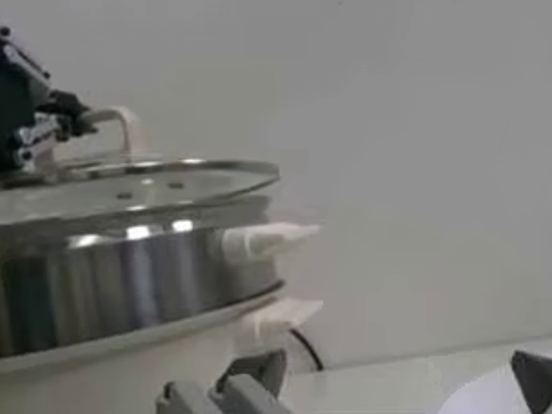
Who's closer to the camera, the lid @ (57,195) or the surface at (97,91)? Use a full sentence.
Of the surface at (97,91) and the lid @ (57,195), the one nearer the lens is the lid @ (57,195).
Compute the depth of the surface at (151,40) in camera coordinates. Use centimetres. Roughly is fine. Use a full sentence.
From where the picture was taken, the surface at (151,40) is about 81 cm away.
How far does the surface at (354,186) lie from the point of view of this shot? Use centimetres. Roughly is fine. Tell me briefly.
The depth of the surface at (354,186) is 75 cm.
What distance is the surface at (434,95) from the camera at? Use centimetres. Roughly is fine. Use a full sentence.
Along the camera's viewing axis, the surface at (434,95) is 72 cm out.
